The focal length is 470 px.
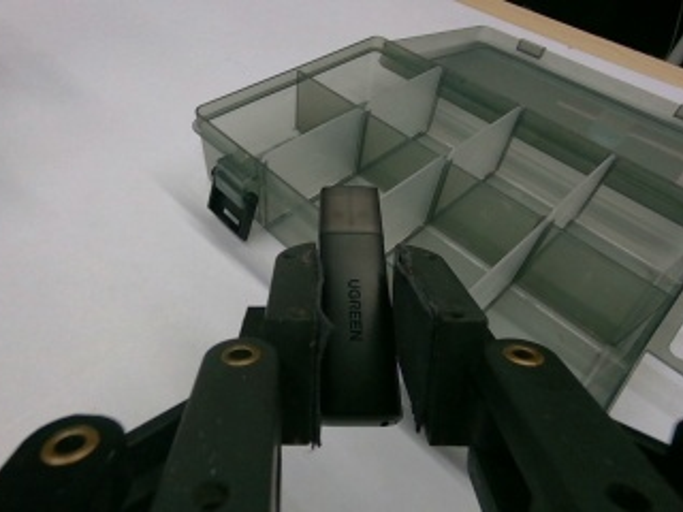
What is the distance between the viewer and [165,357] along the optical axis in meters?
0.173

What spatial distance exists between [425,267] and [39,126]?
0.866 feet

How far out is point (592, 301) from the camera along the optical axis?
18.8cm

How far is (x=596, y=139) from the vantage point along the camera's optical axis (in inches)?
11.36

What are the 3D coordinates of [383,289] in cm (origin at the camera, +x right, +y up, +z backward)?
(0.8, -0.7, -9.2)

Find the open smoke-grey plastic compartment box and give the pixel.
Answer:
(549, 214)

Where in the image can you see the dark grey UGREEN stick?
[359,310]

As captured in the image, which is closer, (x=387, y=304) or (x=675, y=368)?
(x=387, y=304)

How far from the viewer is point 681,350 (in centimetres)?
20.0

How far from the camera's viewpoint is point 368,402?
0.081 m

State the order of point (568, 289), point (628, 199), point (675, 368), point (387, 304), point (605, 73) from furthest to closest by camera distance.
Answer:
point (605, 73) → point (628, 199) → point (568, 289) → point (675, 368) → point (387, 304)

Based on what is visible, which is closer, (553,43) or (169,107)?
(169,107)

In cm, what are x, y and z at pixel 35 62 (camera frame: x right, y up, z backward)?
(-20.6, 13.0, -29.9)

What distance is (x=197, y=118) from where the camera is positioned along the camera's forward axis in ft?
0.675

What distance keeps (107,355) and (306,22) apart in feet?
1.025

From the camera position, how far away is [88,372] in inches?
6.52

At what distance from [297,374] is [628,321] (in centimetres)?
15.9

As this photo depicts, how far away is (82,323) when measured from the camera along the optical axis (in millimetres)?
178

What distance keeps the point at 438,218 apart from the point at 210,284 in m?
0.110
